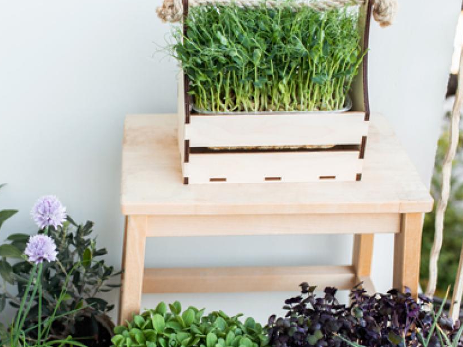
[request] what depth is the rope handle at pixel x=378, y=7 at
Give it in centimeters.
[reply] approx. 111.3 cm
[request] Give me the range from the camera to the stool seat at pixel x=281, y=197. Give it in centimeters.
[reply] approx. 113.4 cm
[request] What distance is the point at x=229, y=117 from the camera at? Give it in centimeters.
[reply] approx. 112.2 cm
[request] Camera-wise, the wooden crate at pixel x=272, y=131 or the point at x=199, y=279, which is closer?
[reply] the wooden crate at pixel x=272, y=131
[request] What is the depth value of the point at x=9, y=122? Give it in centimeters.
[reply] approx. 136.9 cm
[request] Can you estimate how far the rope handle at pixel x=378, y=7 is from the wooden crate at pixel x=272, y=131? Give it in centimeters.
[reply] approx. 18.7 cm
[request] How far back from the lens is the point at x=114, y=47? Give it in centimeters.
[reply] approx. 131.3 cm
